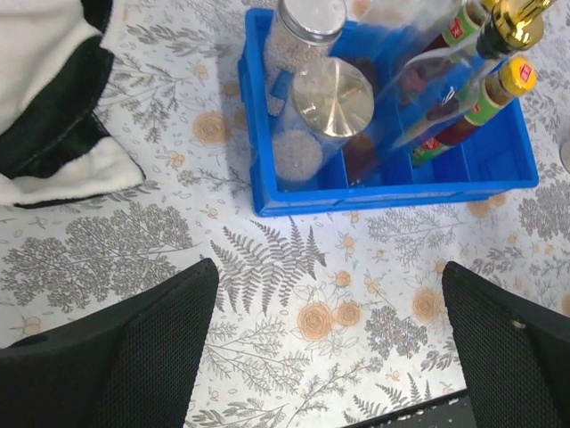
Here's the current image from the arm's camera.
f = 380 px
Q1. What's the along-axis gap between the gripper tips and the bottle at (x=511, y=82)? Tell me briefly.
A1. Estimated 22.3 cm.

Q2. Relative to the gripper, is the bottle at (x=511, y=82) on the left? Return a boolean.
A2. False

